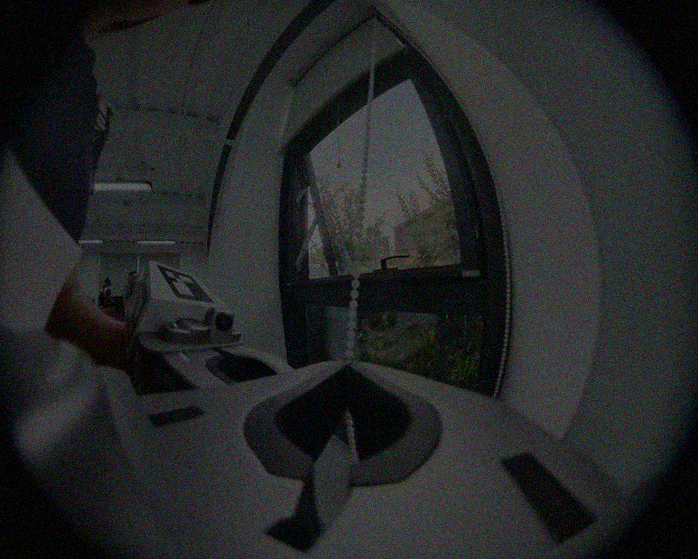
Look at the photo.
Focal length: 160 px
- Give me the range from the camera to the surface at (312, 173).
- 77.5 centimeters
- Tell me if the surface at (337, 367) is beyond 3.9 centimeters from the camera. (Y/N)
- Y
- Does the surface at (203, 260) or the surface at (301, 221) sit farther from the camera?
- the surface at (203, 260)
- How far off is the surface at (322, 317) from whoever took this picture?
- 84.3 centimeters
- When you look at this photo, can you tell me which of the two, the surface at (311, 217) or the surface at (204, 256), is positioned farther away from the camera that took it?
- the surface at (204, 256)
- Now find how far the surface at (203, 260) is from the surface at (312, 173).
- 442.5 centimeters
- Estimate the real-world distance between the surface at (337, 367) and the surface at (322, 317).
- 77.1 centimeters
